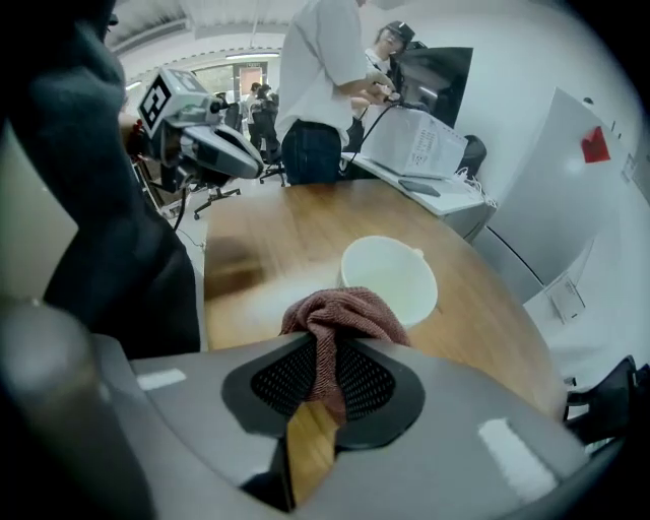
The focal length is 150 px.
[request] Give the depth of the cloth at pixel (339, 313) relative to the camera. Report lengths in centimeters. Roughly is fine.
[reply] 10 cm.
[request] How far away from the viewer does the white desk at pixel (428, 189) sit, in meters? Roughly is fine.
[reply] 0.48 m.
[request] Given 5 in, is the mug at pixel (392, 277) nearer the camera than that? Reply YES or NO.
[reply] NO.
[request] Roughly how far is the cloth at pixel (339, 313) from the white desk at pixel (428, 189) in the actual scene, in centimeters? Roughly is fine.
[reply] 60 cm.
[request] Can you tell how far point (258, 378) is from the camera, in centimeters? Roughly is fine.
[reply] 5 cm.
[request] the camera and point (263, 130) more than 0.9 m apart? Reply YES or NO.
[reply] YES.
